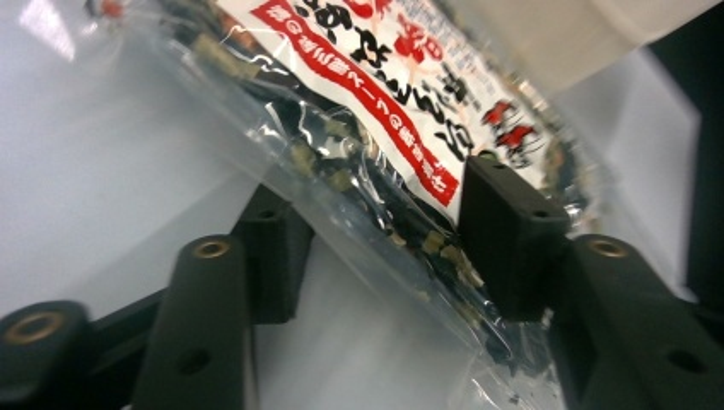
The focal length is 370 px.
[request] Where along the depth axis is the point at [251, 28], counting from the camera?
[reply] 93 mm
[request] Where along the depth axis is the point at [424, 310], counting from the camera?
[reply] 107 mm
[request] Where along the depth axis is the point at [490, 253], counting from the camera?
[reply] 89 mm
[request] Where along the depth axis is the point at [337, 188], counting from the camera?
[reply] 92 mm
[request] Where along the depth axis is the point at [241, 175], counting from the camera?
[reply] 103 mm
[request] Where along the depth axis is the point at [589, 33], counting from the camera?
[reply] 170 mm
